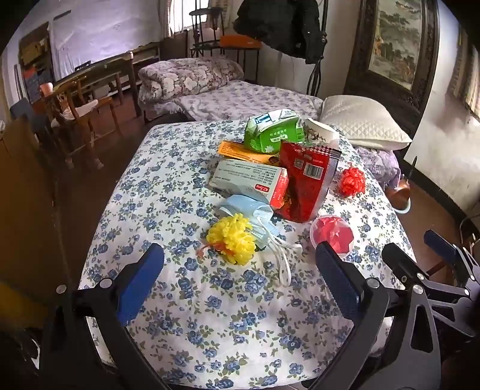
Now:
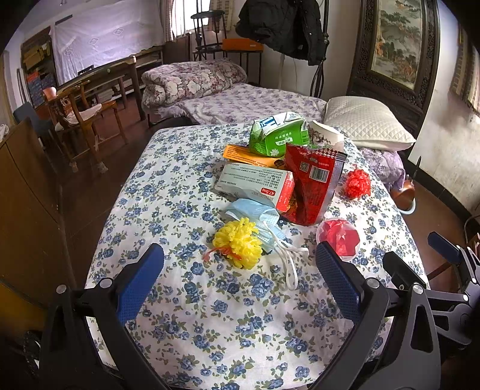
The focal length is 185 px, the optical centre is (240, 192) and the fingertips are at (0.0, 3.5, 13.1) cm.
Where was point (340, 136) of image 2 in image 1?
[335, 134]
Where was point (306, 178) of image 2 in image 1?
[300, 175]
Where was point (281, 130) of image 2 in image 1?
[276, 127]
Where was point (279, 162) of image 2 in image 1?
[273, 159]
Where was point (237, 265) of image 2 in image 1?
[231, 261]
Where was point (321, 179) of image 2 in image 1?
[315, 176]
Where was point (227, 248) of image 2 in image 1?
[221, 244]
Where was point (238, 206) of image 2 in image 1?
[232, 202]
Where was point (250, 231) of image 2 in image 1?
[243, 227]
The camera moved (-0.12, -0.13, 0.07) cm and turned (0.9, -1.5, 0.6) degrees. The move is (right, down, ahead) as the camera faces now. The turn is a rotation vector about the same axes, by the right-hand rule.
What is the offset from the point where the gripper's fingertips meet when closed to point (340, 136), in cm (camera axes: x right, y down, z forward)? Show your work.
Same point in image 1: (335, 134)
Lens distortion: too large to triangulate
Depth ≈ 23.7 cm
Right of the camera ≈ 14.9 cm
Down from the camera ≈ -8.3 cm
From the fingertips = (right, down, depth) - fingertips = (14.9, -8.3, 23.7) - (0.0, 3.5, 13.1) = (14.9, -11.8, 10.6) cm
Between the fingers? no
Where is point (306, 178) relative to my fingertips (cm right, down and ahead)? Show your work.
Same point in image 1: (300, 175)
Lens distortion: small
Corrected for the turn = (300, 175) rotated by (-0.9, 1.5, -0.6) degrees = (305, 177)
Parallax in x = 305 - 306 = -1 px, too small to triangulate
Depth ≈ 19.0 cm
Right of the camera ≈ 7.1 cm
Down from the camera ≈ -1.5 cm
From the fingertips = (right, down, depth) - fingertips = (7.1, -1.5, 19.0) - (0.0, 3.5, 13.1) = (7.1, -5.0, 5.9) cm
Between the fingers? no
